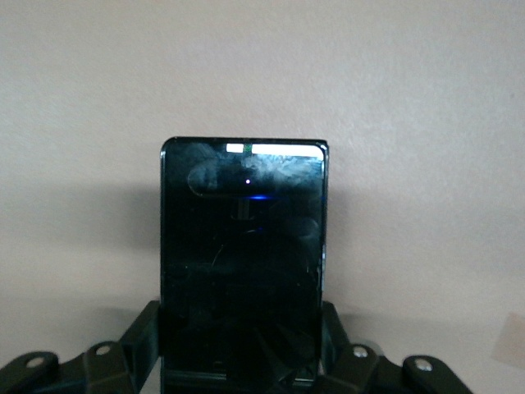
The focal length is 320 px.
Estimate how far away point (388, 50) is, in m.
0.139
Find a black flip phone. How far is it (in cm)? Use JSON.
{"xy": [243, 201], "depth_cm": 13.1}
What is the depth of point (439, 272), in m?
0.145
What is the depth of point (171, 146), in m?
0.131
